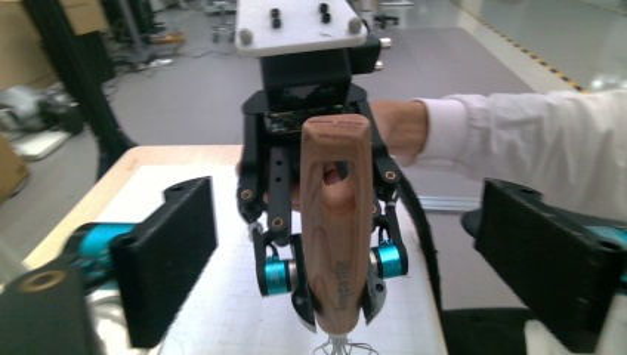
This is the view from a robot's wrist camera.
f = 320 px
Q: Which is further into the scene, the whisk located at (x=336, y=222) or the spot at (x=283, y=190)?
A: Looks like the spot at (x=283, y=190).
